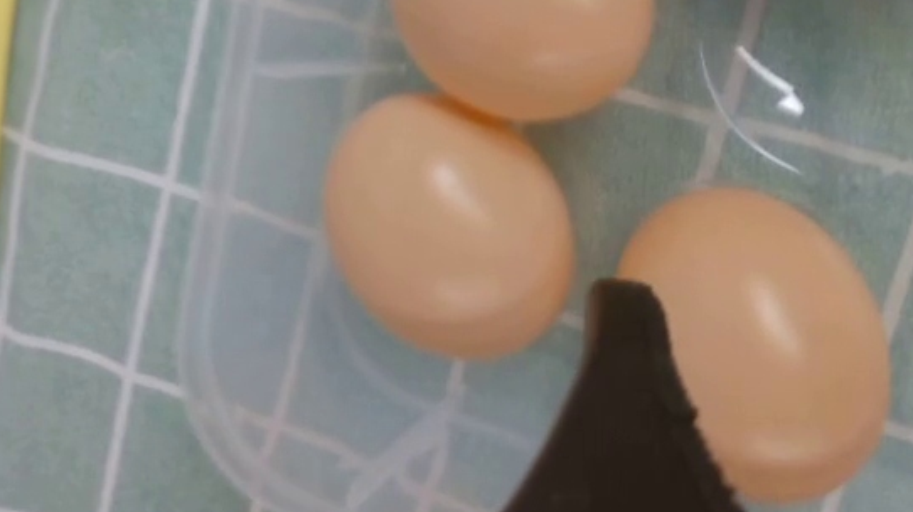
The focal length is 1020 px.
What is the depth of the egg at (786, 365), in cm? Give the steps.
Actual span ≈ 5.3 cm
Opposite edges: (699, 192), (845, 481)
Span in the image = √((845 - 699)² + (481 - 192)²) = 324 px
Depth = focal length · actual span / span in the image = 1020 · 5.3 / 324 = 16.7 cm
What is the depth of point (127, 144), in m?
0.246
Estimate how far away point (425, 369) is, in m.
0.224
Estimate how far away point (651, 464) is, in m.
0.074
